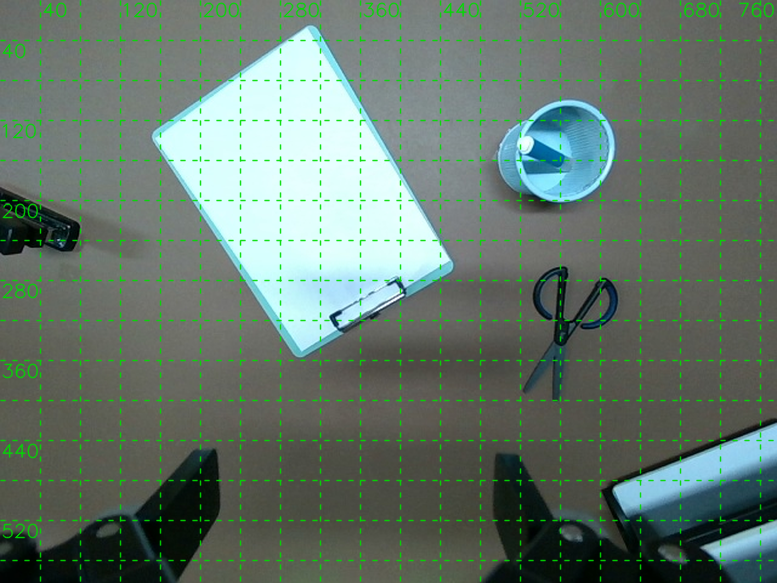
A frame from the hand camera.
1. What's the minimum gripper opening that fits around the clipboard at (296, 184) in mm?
220 millimetres
